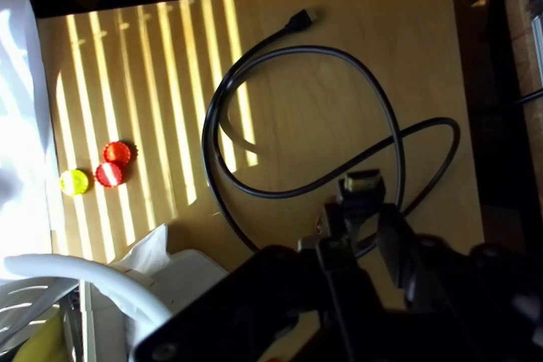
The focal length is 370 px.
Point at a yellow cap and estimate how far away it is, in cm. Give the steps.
Location: (74, 182)
Opposite edges: (60, 182), (88, 182)
Span in the image = 88 - 60 = 28 px
True span ≈ 3.4 cm
Distance from the camera = focal length · true span / span in the image = 370 · 3.4 / 28 = 44.9 cm
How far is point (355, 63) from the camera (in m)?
0.460
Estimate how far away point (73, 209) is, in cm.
45.0
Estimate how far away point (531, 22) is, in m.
0.473
